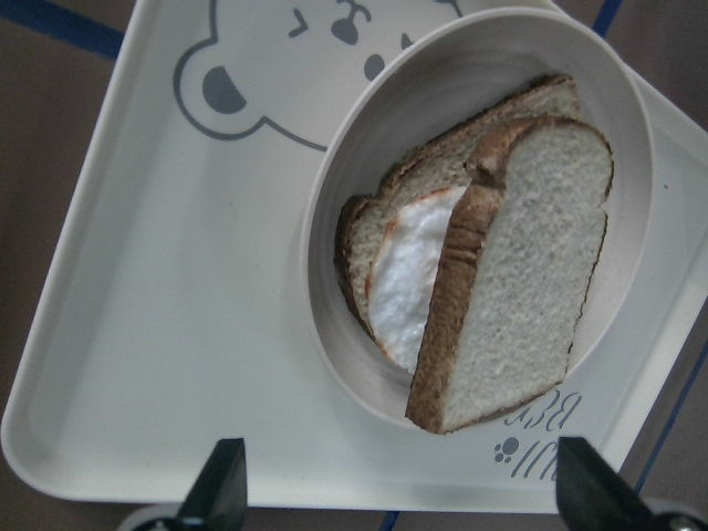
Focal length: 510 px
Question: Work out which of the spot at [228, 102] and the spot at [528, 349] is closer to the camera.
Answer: The spot at [228, 102]

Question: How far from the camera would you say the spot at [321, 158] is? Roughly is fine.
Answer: 0.21 meters

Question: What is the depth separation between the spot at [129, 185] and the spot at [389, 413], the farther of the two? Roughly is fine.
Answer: 0.06 meters

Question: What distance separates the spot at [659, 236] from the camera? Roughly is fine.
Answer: 0.33 meters

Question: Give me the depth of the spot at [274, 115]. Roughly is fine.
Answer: 0.20 meters

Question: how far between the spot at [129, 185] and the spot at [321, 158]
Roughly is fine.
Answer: 0.07 meters

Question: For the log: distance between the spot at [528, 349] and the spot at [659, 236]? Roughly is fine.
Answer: 0.16 meters

